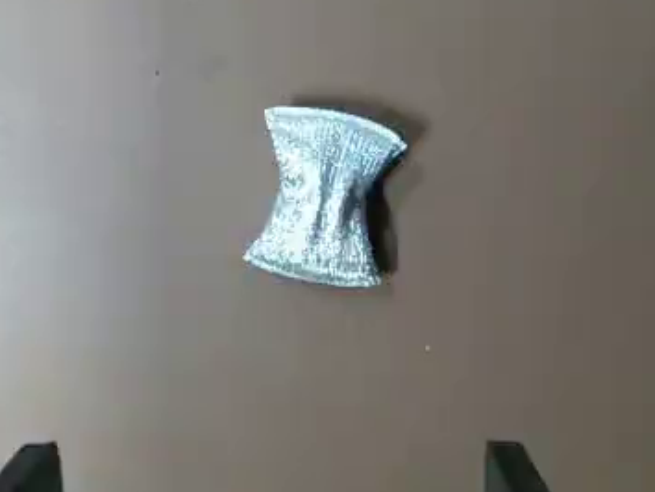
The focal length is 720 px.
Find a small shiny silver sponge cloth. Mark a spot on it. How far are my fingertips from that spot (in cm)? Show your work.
Where the fingertips would meet: at (279, 450), depth ≈ 15.6 cm
Small shiny silver sponge cloth: at (330, 154), depth ≈ 46.7 cm
Forward = object depth - fingertip depth = 46.7 - 15.6 = 31.1 cm
Right of the fingertips ≈ 1.6 cm
Down from the fingertips ≈ -8.4 cm
Distance = sqrt(forward^2 + right^2 + down^2) = sqrt(31.1^2 + 1.6^2 + (-8.4)^2) = 32.3 cm
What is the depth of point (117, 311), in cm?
52.1
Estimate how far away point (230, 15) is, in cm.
47.0
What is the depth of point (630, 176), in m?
0.481
